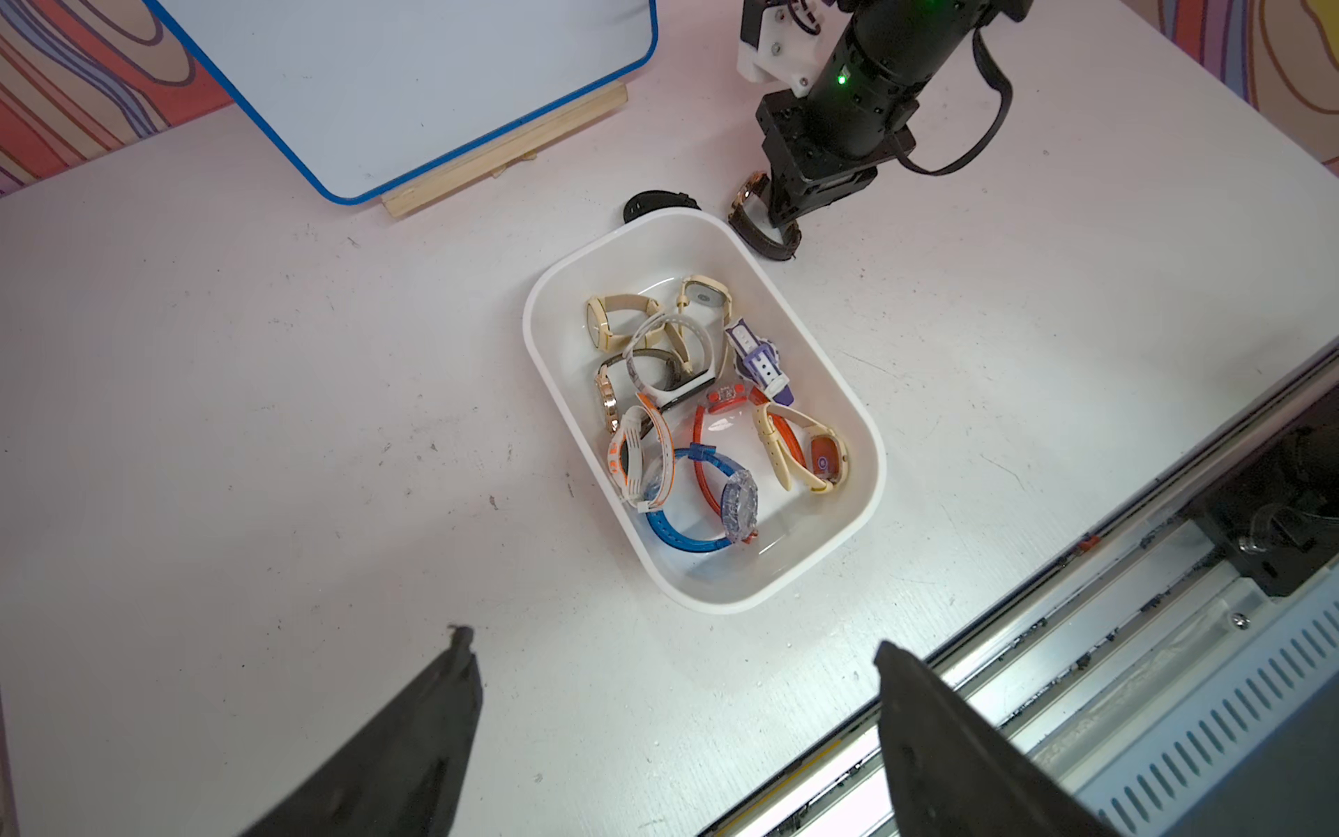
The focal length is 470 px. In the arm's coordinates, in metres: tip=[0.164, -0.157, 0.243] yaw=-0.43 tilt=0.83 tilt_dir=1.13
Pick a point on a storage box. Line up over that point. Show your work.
Storage box: pixel (872, 463)
Spot straight below the gripper: (670, 623)
Offset right in the picture ≈ 0.126 m
Offset up in the picture ≈ 0.087 m
Picture right, in the arm's axes = (cos(yaw), sin(yaw)) = (cos(-0.43), sin(-0.43)) = (0.909, -0.417)
Picture up, in the arm's axes = (-sin(yaw), cos(yaw)) = (0.417, 0.909)
Move = offset right * picture right + offset up * picture up = 0.126 * (0.909, -0.417) + 0.087 * (0.417, 0.909) = (0.151, 0.027) m
Goal = tip + move = (0.164, -0.157) + (0.151, 0.027) = (0.315, -0.130) m
Distance to move = sqrt(0.151^2 + 0.027^2) = 0.153 m
Already lined up (within 0.02 m)? 0.153 >= 0.02, so no
